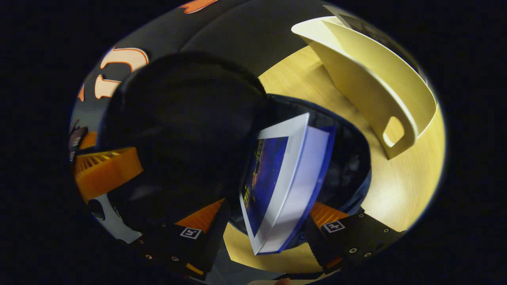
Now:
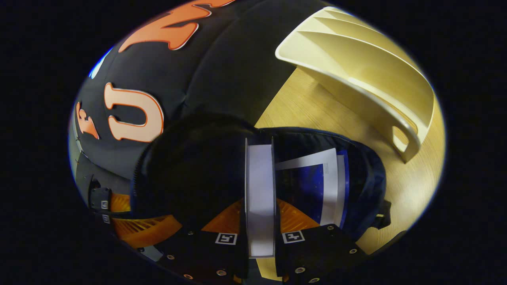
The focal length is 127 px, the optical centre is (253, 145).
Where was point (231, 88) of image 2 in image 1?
[229, 52]
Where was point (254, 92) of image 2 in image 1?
[250, 60]
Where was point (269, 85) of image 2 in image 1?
[267, 57]
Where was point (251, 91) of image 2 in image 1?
[247, 59]
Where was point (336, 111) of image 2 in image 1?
[329, 94]
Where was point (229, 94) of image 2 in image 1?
[225, 57]
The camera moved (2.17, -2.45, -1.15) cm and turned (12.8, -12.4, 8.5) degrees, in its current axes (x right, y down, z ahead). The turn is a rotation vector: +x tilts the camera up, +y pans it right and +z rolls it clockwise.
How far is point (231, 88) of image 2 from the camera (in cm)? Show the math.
Same point in image 1: (229, 52)
Lens distortion: too large to triangulate
Estimated depth ≈ 33.3 cm
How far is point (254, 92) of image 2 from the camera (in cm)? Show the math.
Same point in image 1: (250, 60)
Lens distortion: too large to triangulate
Estimated depth ≈ 37.2 cm
